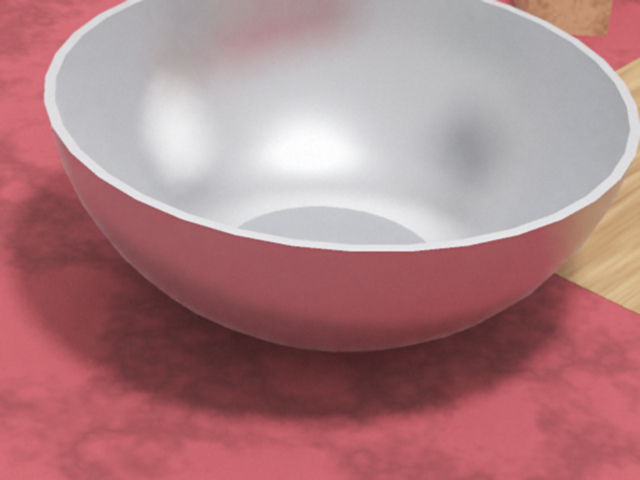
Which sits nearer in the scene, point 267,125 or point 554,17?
point 267,125

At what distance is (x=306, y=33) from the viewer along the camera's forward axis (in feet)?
2.02

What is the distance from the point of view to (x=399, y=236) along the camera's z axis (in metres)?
0.59

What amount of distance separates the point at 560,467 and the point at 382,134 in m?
0.16

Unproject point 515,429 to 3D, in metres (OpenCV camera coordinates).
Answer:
(0.055, 0.054, 0.515)

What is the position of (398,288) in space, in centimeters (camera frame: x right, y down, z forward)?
(2.1, 1.3, 47.7)

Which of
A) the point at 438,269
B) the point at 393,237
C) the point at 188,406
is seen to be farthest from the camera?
the point at 393,237

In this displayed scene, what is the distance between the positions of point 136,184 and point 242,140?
0.05m

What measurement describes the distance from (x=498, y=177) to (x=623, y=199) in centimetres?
5.8

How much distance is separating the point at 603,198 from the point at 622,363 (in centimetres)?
6.6

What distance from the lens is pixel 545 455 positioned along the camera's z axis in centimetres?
50.6

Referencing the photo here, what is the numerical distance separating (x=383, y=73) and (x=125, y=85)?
3.59 inches

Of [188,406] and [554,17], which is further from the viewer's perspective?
[554,17]

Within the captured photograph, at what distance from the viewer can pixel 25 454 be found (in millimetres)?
492

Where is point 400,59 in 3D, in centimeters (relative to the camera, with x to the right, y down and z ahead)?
(2.7, -6.1, 61.7)

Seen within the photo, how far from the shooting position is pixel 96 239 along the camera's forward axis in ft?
1.92

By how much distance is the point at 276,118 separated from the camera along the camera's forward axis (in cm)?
61.5

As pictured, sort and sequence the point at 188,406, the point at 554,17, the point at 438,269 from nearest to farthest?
the point at 438,269
the point at 188,406
the point at 554,17

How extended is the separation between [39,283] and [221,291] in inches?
3.68

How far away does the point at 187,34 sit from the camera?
0.60 metres

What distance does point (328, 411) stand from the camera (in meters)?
0.52

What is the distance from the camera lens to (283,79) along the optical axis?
61.7 centimetres

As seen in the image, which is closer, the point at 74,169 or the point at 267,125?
the point at 74,169
